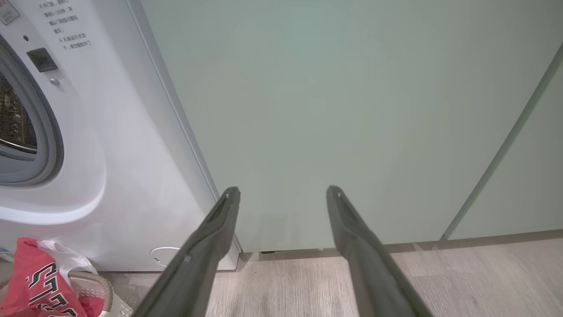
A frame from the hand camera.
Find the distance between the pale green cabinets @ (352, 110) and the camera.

258 millimeters

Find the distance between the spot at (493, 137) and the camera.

286 millimeters

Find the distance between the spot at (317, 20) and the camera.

197 millimeters

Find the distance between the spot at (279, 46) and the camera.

212 millimeters

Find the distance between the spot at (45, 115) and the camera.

261 millimeters

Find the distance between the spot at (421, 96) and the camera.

247 millimeters

